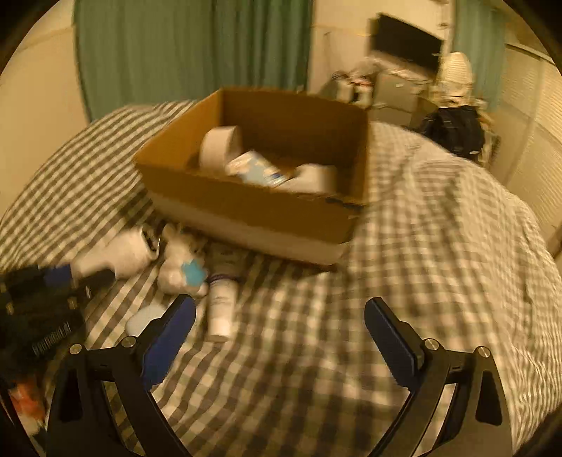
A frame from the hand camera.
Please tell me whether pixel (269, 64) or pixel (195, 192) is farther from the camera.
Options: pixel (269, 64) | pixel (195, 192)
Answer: pixel (269, 64)
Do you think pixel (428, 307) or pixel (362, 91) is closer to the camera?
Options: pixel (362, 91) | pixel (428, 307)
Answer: pixel (428, 307)
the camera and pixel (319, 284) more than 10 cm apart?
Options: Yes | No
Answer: Yes
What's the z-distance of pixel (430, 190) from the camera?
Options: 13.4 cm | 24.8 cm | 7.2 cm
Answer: 24.8 cm
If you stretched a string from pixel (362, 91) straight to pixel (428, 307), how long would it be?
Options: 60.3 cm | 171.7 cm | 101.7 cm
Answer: 171.7 cm
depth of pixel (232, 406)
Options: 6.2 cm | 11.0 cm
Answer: 11.0 cm
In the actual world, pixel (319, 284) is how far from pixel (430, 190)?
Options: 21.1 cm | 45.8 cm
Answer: 21.1 cm
